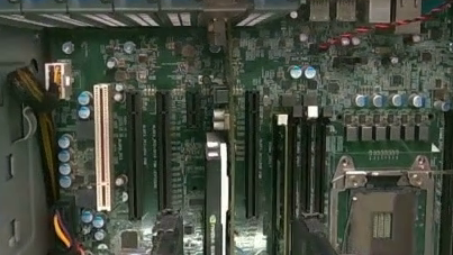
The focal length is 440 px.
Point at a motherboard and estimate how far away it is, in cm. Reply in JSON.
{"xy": [192, 116], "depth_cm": 30.3}
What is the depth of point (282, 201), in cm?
31.3
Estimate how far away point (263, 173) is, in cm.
31.5
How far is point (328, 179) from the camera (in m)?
0.32
